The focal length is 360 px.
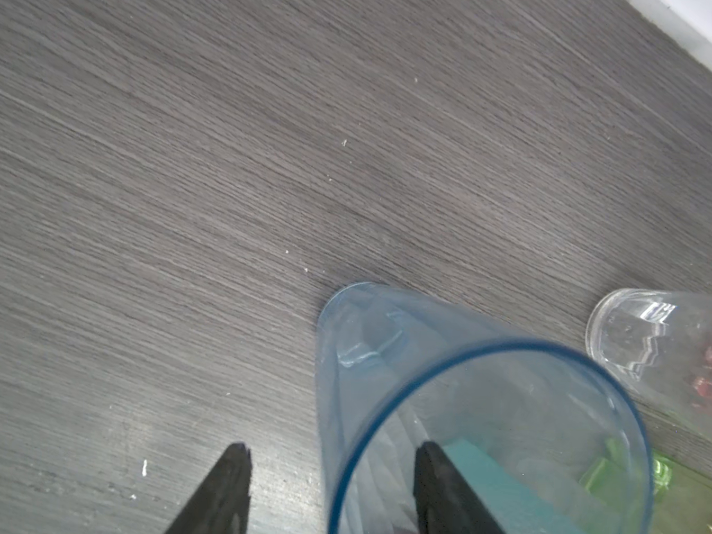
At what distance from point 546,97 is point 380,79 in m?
0.109

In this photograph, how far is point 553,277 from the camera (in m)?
0.251

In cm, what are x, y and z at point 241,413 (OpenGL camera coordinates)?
(-7.0, -8.3, -21.2)

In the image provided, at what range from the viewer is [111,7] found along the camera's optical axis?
0.562ft

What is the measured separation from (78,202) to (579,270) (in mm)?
311

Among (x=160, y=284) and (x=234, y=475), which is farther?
(x=160, y=284)

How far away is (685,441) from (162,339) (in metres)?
0.388

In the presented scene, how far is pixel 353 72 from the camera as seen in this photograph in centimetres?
20.4

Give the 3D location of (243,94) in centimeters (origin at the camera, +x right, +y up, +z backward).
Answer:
(-6.3, 9.0, -19.1)

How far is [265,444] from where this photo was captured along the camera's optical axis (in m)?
0.218

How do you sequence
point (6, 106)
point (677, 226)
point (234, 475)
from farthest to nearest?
point (677, 226) > point (6, 106) > point (234, 475)

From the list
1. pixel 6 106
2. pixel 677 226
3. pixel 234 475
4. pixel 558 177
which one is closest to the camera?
pixel 234 475

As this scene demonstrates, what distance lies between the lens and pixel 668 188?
26.3cm

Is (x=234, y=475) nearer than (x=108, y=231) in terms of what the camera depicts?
Yes

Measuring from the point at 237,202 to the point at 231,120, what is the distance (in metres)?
0.042

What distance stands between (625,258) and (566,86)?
0.387 feet

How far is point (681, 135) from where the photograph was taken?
260 millimetres

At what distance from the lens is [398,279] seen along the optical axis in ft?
0.739

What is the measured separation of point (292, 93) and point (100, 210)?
0.121 meters

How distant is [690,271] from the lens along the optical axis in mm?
277

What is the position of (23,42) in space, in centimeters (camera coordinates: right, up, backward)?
(-16.8, 10.5, -16.4)

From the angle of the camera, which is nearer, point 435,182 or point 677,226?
point 435,182

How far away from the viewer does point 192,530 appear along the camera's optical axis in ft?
0.219
